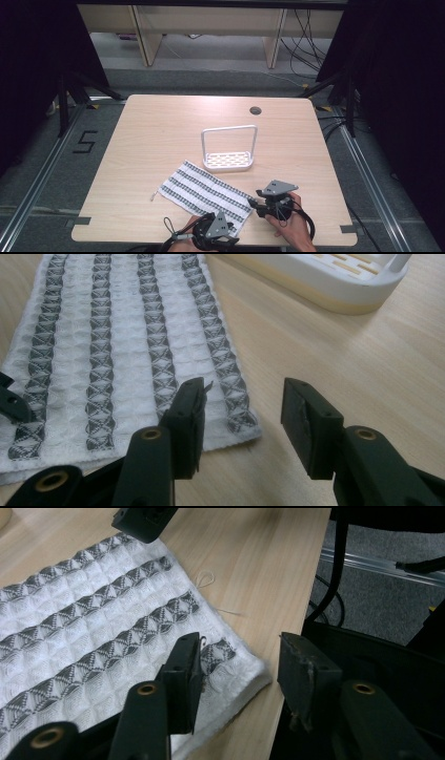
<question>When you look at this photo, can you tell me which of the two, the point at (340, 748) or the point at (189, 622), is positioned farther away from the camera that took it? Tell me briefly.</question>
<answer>My answer is the point at (189, 622).</answer>
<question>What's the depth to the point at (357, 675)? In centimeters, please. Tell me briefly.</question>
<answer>Close to 23.3 cm.</answer>
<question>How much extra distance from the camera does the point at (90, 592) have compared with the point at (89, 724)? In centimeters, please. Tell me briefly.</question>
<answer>I'd say 3.7 cm.</answer>
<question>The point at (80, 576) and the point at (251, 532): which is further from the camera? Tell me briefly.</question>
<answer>The point at (251, 532), I'd say.</answer>
